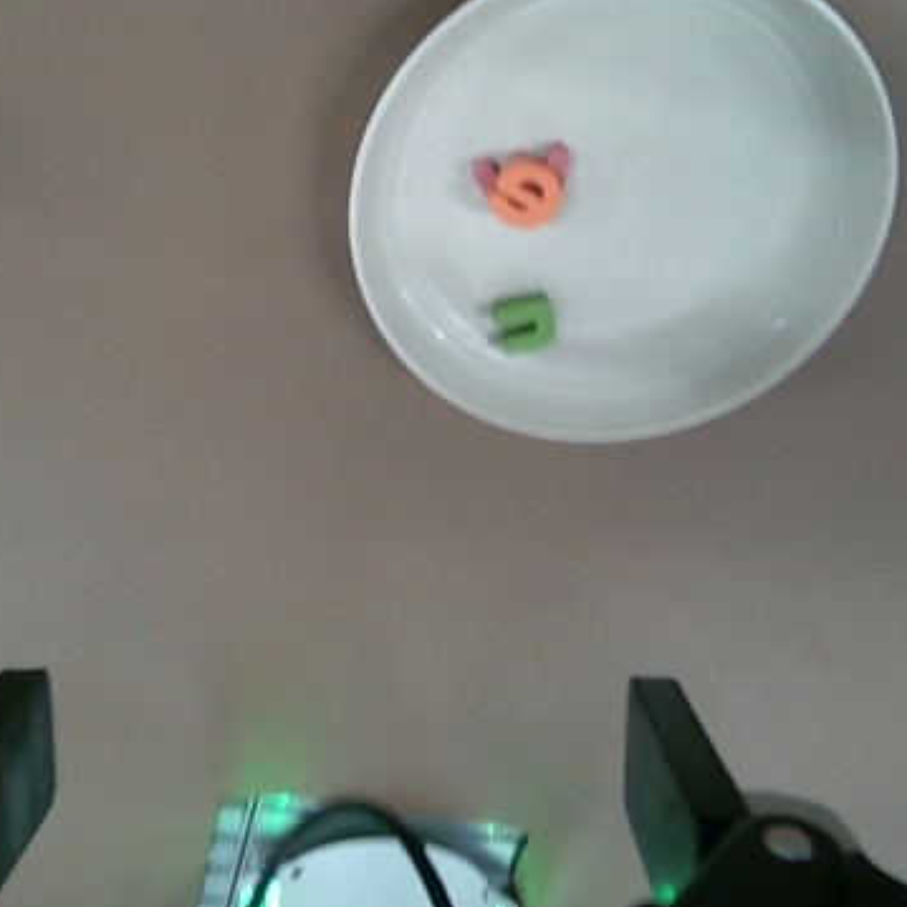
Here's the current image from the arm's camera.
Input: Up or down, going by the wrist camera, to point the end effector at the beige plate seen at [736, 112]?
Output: up
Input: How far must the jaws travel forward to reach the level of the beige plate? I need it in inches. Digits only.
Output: 8.1
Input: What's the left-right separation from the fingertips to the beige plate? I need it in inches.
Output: 5.1 right
